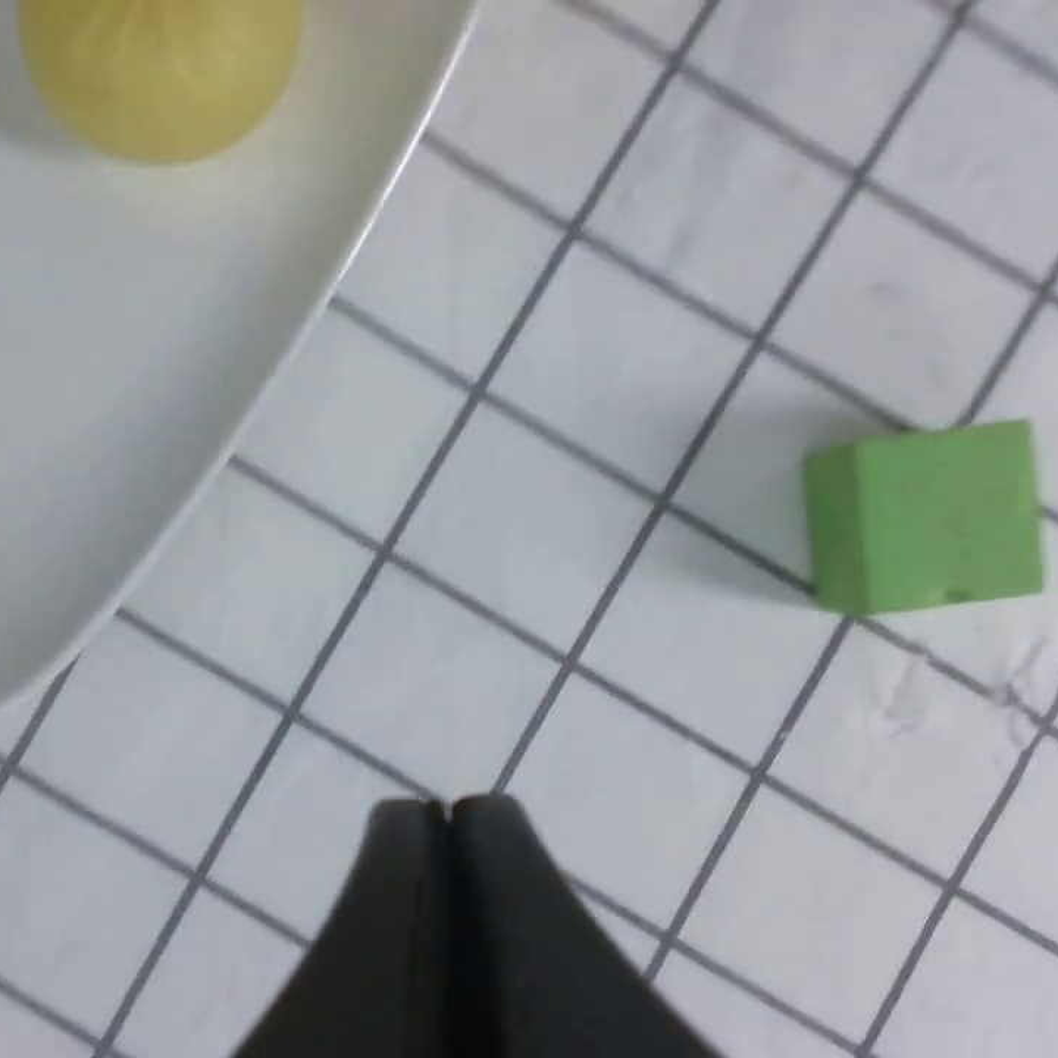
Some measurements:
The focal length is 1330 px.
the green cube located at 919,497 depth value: 0.27 m
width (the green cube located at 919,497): 0.05 m
